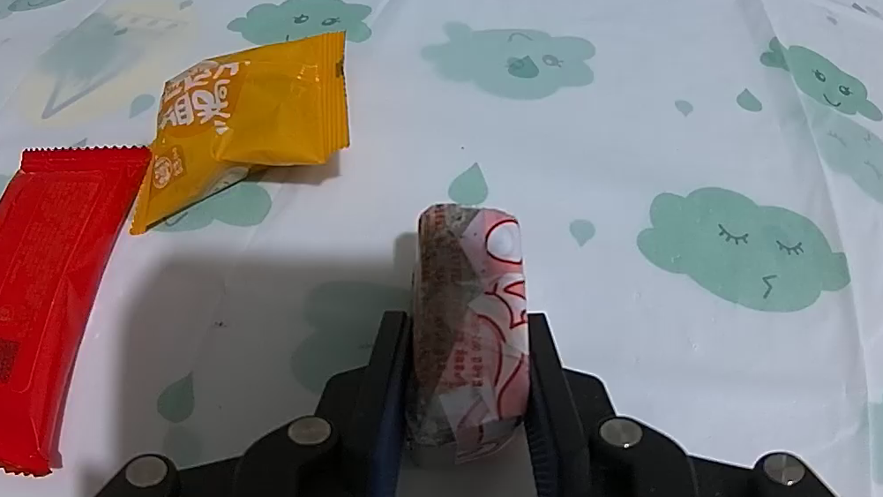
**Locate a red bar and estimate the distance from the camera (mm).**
(28, 297), 116 mm

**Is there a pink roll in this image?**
Yes

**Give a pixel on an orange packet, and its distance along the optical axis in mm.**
(259, 123), 146 mm

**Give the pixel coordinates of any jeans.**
I can't see the jeans here.

